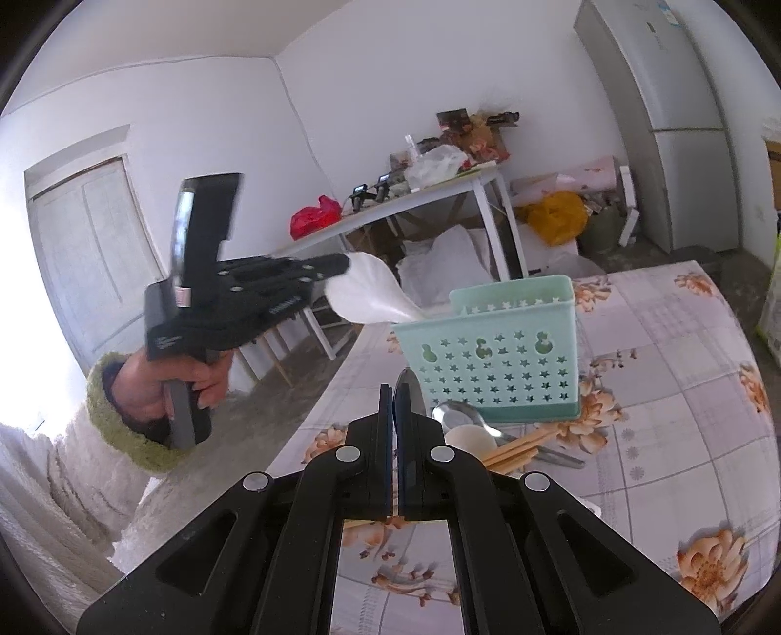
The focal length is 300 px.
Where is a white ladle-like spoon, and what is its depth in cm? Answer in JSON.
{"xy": [369, 292], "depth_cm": 27.6}
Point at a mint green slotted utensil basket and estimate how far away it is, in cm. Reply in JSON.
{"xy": [493, 361], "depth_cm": 27.8}
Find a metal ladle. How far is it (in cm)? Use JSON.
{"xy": [456, 415], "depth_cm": 31.6}
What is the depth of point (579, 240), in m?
1.529
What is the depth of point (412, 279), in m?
1.573
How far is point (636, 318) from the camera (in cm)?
34.9
